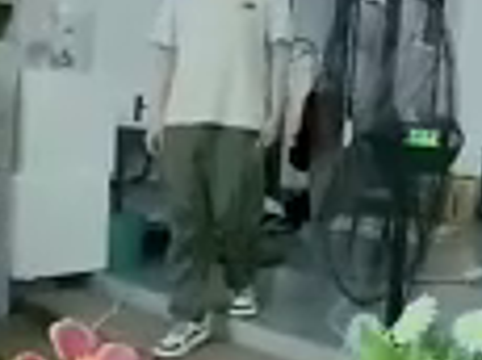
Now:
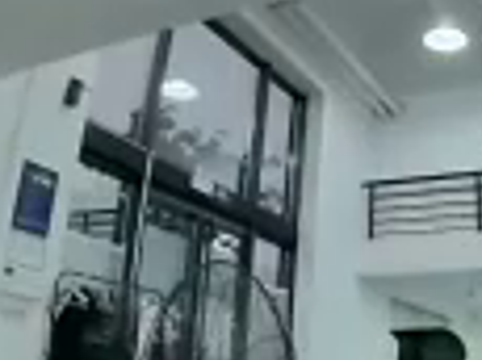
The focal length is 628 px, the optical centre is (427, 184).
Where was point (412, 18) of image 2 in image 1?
out of view
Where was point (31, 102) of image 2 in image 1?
out of view
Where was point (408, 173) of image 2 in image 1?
out of view
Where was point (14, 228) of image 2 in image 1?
out of view
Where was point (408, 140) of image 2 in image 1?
out of view
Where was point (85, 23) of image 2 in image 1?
out of view
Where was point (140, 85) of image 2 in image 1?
out of view
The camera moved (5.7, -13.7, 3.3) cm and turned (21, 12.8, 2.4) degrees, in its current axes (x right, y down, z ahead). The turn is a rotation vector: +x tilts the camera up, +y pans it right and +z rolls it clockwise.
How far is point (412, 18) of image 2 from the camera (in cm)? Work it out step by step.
Match in image 1: out of view, so can't triangulate
Estimated depth ≈ 664.2 cm
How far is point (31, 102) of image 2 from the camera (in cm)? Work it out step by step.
Match in image 1: out of view, so can't triangulate
Estimated depth ≈ 365.0 cm
